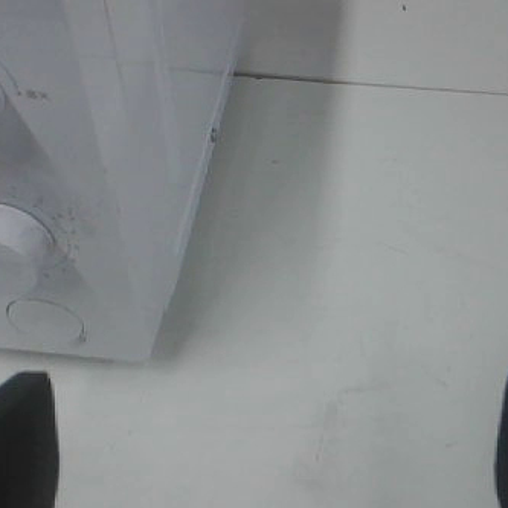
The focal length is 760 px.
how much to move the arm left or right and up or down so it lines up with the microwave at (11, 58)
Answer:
left: 7.9cm and up: 3.6cm
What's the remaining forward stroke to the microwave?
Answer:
approx. 14.3cm
